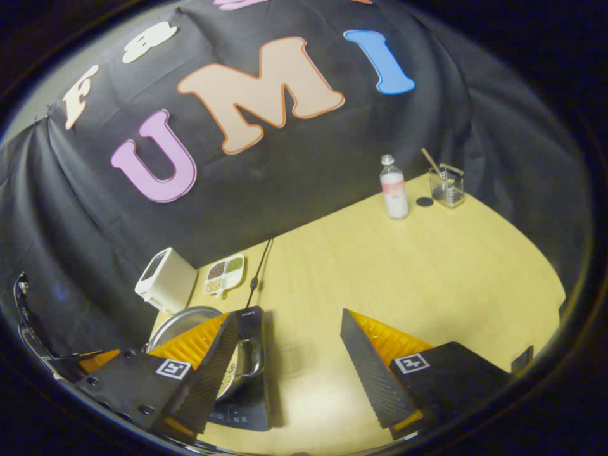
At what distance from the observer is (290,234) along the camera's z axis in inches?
26.49

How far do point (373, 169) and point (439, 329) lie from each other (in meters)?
0.53

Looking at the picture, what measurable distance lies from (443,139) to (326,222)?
57.0 cm

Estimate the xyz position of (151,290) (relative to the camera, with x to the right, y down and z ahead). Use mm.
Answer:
(-429, 200, 427)

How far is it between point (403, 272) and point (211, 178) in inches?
22.01

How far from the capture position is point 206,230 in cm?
61.7

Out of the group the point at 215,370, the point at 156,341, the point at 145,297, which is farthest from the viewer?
the point at 145,297

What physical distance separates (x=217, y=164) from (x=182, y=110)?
0.21 metres

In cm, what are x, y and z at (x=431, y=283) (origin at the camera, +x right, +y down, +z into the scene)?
(25.7, 12.1, 33.2)

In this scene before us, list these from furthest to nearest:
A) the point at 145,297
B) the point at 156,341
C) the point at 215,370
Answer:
the point at 145,297
the point at 156,341
the point at 215,370

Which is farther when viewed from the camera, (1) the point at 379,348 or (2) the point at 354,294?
(2) the point at 354,294

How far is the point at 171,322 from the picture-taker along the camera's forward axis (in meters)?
0.33

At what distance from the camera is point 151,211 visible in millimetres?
535

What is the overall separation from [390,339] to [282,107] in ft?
1.82

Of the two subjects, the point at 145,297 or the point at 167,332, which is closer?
the point at 167,332

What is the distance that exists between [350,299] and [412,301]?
0.13m

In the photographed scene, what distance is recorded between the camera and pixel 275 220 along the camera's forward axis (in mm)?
645

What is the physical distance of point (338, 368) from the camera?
0.26 meters

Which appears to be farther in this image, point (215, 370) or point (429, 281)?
point (429, 281)

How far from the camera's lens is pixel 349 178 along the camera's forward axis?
0.60m

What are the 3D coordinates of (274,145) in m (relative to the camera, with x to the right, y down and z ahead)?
(-0.075, -0.251, 0.501)

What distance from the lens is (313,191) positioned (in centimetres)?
60.8

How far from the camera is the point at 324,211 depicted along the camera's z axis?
660mm
